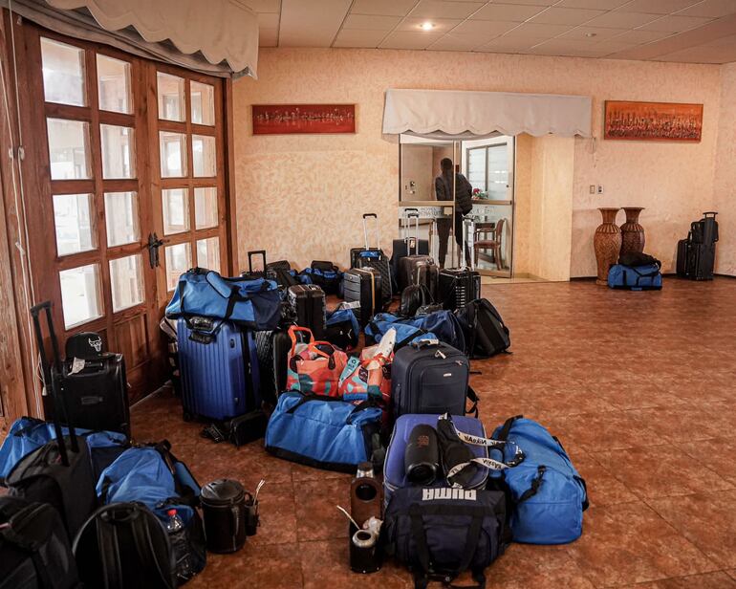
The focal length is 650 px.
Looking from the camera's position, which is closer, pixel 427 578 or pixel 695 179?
pixel 427 578

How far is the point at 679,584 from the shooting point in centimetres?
221

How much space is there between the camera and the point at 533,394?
410 cm

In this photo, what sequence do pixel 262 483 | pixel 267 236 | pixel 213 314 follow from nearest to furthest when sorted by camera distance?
pixel 262 483 → pixel 213 314 → pixel 267 236

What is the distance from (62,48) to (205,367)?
1823 mm

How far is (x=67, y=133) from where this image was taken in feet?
11.0

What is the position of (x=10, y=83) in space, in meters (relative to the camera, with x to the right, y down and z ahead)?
(-1.61, -0.95, 2.91)

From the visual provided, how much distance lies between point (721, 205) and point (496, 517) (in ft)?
27.4

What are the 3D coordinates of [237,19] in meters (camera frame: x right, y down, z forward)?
(-1.04, -2.20, 5.16)

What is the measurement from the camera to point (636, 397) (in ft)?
13.2

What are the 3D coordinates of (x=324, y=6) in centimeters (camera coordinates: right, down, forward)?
(-39, -262, 586)

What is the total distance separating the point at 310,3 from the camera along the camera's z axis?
5.76 meters

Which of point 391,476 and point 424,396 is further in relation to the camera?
point 424,396

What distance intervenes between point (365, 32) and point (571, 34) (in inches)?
89.8

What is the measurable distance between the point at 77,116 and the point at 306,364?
1788 mm

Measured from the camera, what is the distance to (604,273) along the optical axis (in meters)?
8.42

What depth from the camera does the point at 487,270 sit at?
9602 mm

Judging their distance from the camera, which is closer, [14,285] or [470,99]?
[14,285]

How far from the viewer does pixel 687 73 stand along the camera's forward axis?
344 inches

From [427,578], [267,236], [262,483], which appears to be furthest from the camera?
[267,236]

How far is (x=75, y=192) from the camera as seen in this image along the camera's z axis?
3414mm

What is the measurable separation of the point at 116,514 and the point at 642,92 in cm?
863

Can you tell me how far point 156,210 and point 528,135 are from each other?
6.44 metres
